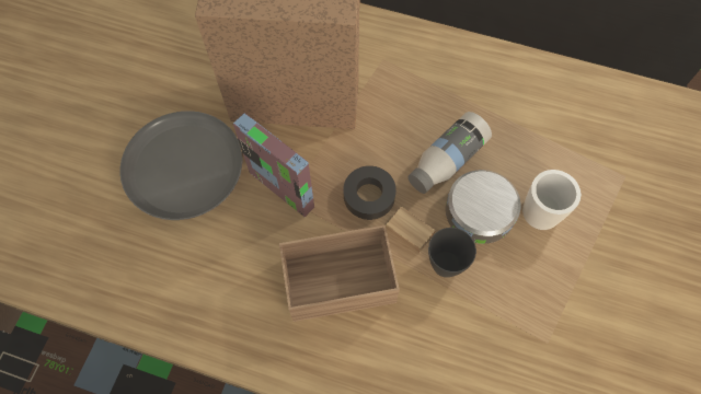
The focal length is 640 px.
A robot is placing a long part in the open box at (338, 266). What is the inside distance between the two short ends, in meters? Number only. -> 0.11
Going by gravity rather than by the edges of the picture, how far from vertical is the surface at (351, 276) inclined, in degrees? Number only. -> 90
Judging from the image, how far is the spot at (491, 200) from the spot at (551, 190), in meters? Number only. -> 0.08
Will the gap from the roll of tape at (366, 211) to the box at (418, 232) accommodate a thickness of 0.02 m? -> no
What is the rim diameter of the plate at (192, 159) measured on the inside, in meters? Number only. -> 0.15
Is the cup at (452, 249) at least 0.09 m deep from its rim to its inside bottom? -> no
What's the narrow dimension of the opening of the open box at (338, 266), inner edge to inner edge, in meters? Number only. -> 0.07
